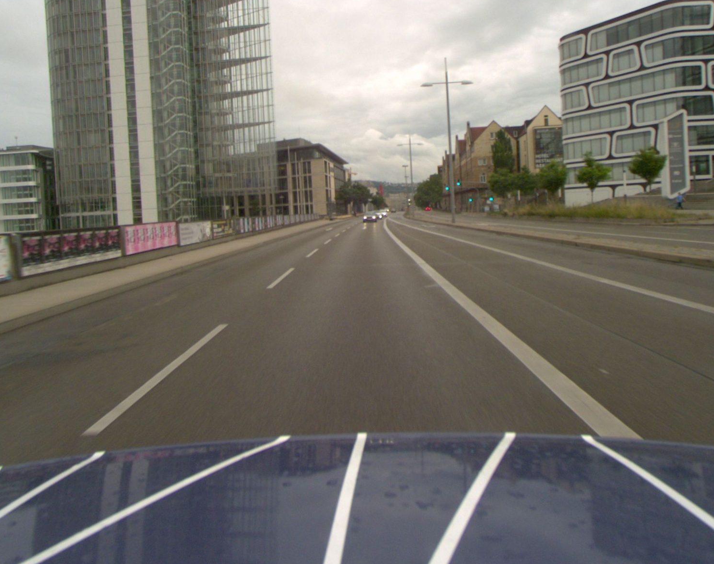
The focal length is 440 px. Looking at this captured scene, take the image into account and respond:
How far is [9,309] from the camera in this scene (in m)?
8.04

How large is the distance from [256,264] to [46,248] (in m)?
5.80

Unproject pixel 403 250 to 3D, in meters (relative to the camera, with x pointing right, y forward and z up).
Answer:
(1.69, 16.06, 1.22)

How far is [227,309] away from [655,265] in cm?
999

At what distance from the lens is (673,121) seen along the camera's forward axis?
41551mm

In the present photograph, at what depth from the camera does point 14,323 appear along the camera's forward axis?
6.98 m

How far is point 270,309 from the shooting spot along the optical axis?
7869 mm

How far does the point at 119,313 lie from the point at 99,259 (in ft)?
14.4

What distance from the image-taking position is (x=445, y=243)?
18550mm

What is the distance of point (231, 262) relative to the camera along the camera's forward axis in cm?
1553

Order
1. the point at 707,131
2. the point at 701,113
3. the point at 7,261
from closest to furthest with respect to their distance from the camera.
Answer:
the point at 7,261 < the point at 701,113 < the point at 707,131

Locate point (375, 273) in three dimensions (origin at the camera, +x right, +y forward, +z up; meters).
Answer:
(0.48, 11.12, 0.27)

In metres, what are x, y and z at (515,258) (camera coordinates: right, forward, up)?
(4.71, 12.98, 0.76)

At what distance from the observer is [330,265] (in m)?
13.3

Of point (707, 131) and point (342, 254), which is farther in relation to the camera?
point (707, 131)

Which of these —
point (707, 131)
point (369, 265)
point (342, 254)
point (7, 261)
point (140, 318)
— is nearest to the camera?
point (140, 318)

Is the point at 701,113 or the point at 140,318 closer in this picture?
the point at 140,318

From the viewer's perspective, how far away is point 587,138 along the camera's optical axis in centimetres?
5745

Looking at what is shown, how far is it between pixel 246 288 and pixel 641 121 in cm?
5996

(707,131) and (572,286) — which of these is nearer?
(572,286)

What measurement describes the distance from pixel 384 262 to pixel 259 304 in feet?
18.5

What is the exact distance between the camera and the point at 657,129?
166 feet

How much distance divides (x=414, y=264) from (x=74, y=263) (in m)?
8.53
